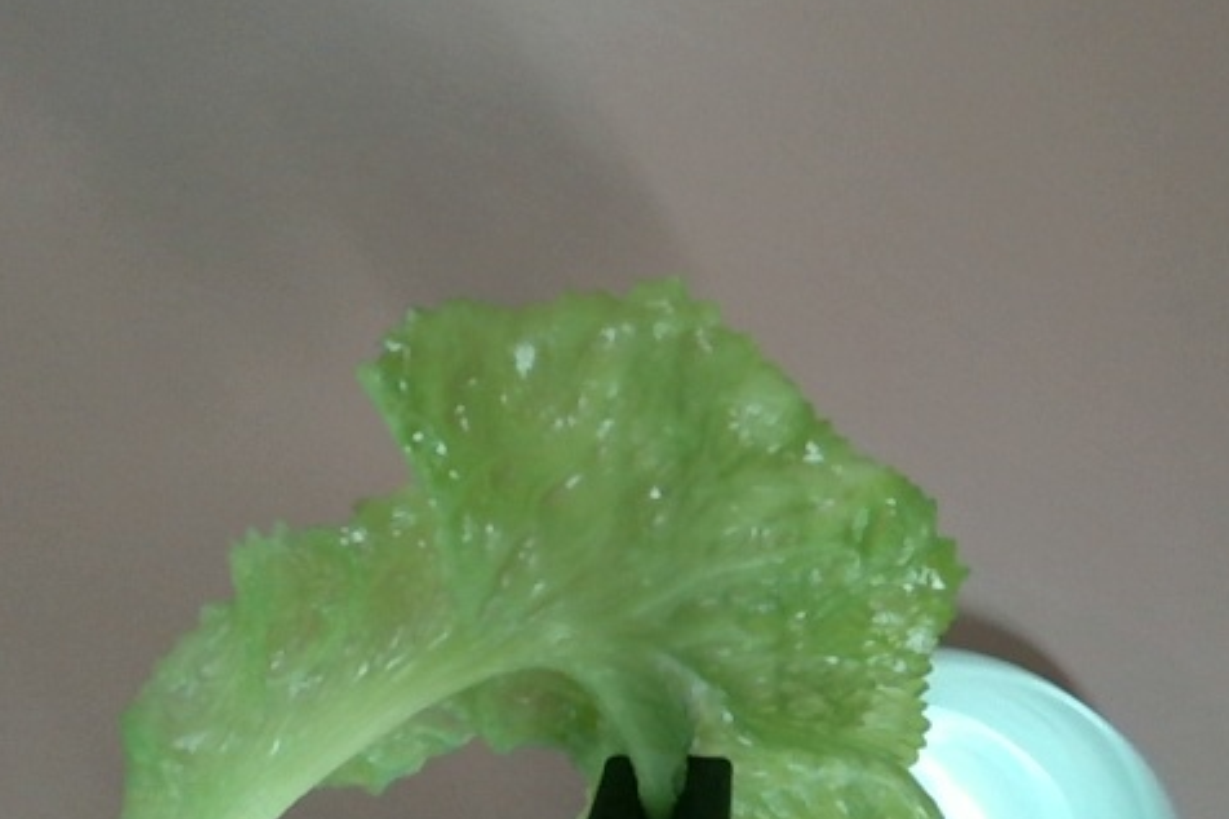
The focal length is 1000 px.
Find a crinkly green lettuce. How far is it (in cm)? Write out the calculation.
Position in the image: (636, 556)
Opposite edges: (200, 620), (959, 568)
Apparent size = √((959 − 200)² + (620 − 568)²) = 761 px
Physical size ≈ 12.0 cm
Distance from the camera = focal length × physical size ÷ apparent size = 1000 × 12.0 ÷ 761 = 15.8 cm
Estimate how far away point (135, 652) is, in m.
0.338
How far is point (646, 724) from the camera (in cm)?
14.9
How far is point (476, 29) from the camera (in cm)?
30.8
